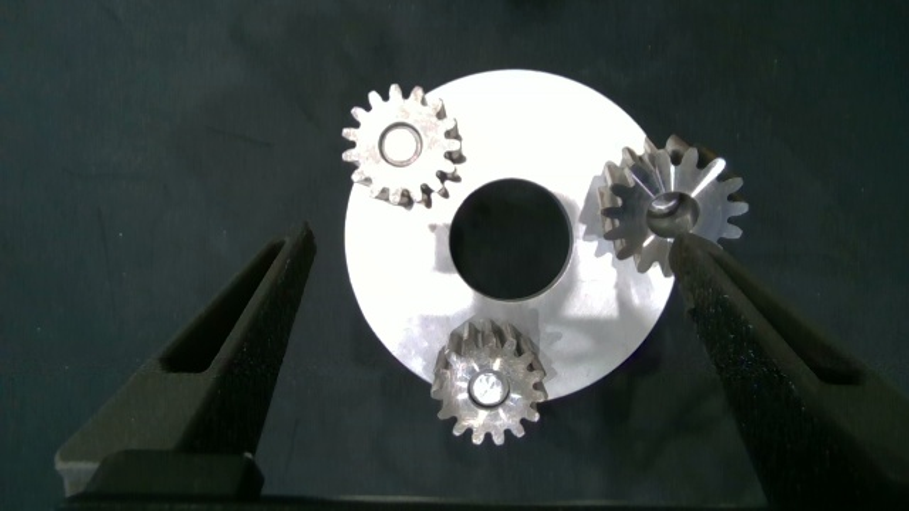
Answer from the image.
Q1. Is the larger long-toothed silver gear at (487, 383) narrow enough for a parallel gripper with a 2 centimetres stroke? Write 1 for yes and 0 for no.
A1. 0

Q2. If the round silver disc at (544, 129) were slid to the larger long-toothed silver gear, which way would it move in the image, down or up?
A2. down

